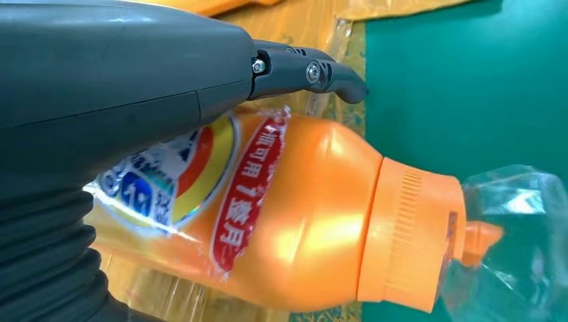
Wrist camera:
i need the depth for the spot at pixel <519, 159>
I need it in metres. Use a full sentence. The range from the camera to the spot at pixel <519, 159> is 0.143 m.
Which is closer to the camera if you compare the spot at pixel <471, 172> and the spot at pixel <351, 35>? Use a full sentence. Comparing the spot at pixel <471, 172> with the spot at pixel <351, 35>, the nearer to the camera is the spot at pixel <471, 172>.
Checking: how far is the spot at pixel <471, 172> from the spot at pixel <351, 35>, in metres? Use a full sentence. As the crow flies, the spot at pixel <471, 172> to the spot at pixel <351, 35> is 0.135 m.
